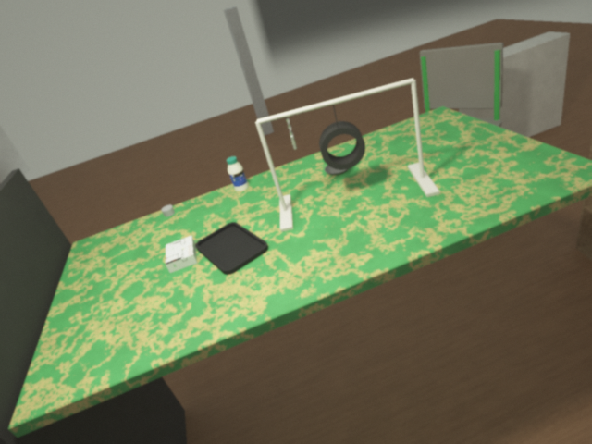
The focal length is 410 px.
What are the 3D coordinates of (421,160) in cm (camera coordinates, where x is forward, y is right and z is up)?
(98.3, 30.3, 14.9)

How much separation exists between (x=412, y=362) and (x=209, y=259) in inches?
41.80

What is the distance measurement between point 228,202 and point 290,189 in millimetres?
188

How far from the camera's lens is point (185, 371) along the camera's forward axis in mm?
1884

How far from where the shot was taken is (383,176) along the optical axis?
1.090m

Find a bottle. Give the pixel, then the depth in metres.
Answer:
[237,174], 1.207 metres

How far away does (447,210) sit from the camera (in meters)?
0.893

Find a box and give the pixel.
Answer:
[180,254]

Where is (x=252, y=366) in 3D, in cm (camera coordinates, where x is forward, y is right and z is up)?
(180.8, -19.1, -64.4)

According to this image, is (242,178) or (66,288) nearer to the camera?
(66,288)

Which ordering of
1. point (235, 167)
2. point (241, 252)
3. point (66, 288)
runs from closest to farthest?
1. point (241, 252)
2. point (66, 288)
3. point (235, 167)

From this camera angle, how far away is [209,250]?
0.997 m

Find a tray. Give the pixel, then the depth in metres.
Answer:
(231, 248), 0.979 metres

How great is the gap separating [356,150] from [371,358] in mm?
1032

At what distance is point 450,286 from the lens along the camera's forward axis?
1.907m

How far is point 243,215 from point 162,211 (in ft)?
0.899

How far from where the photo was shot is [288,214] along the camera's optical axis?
3.371 ft

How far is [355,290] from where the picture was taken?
30.84 inches

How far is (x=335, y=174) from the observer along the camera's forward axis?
1.141 metres

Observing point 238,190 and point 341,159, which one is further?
point 238,190
